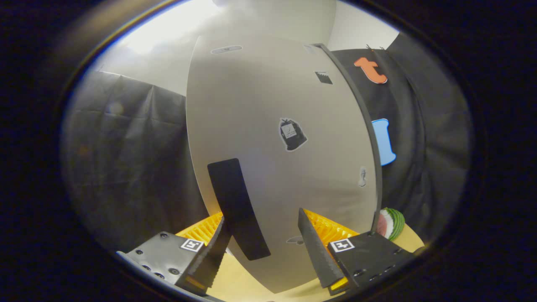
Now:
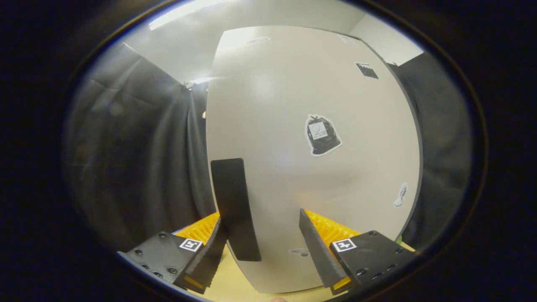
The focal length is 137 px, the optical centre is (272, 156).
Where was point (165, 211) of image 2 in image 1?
[200, 207]
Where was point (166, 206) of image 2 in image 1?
[201, 203]
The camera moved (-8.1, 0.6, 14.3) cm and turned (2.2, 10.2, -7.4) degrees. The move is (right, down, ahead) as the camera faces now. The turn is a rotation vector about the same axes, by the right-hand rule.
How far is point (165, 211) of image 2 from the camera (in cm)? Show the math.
In image 1: (200, 207)
Lens distortion: too large to triangulate
Estimated depth: about 49.9 cm
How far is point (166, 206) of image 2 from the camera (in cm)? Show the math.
In image 1: (201, 203)
Lens distortion: too large to triangulate
Estimated depth: about 52.2 cm
